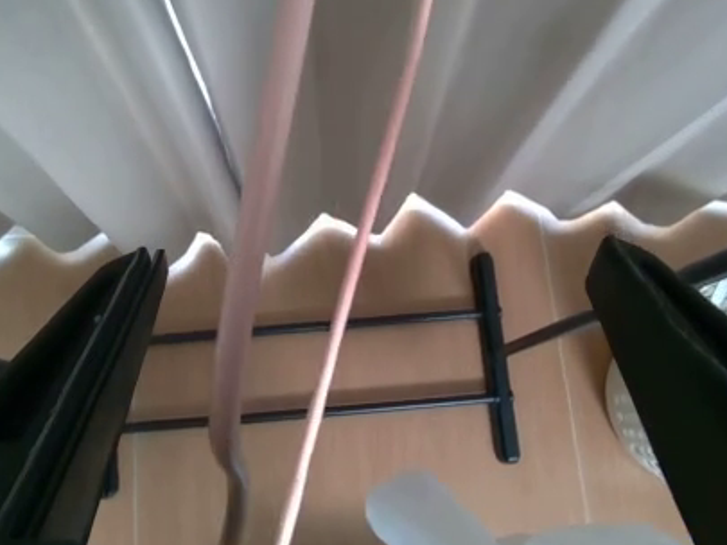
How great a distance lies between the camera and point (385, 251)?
1170mm

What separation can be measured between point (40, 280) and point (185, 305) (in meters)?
0.30

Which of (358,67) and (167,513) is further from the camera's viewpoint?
(167,513)

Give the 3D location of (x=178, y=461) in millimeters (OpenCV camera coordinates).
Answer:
(-340, 347, 1040)

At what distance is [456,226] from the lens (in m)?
1.19

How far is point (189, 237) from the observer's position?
1.06 meters

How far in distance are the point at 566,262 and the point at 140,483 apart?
911 mm

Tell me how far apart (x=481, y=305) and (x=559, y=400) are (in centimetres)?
22.7

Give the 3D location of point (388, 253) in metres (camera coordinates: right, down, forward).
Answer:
(0.047, -0.038, 1.170)

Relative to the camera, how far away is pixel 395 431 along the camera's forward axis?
1.07m

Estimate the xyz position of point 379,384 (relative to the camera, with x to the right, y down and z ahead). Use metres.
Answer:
(0.028, 0.211, 1.097)

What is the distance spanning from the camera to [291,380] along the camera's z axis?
1088 mm

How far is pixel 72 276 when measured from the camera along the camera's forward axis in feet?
3.68

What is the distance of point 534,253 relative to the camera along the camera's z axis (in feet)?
3.85

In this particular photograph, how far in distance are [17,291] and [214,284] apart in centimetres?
39.0

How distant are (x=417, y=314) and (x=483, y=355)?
0.15 m

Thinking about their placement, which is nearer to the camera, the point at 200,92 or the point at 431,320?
the point at 200,92

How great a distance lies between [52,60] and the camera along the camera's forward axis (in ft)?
1.77

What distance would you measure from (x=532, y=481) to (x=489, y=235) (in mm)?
472

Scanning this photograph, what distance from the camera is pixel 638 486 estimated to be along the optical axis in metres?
1.06

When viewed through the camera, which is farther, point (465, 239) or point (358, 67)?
point (465, 239)
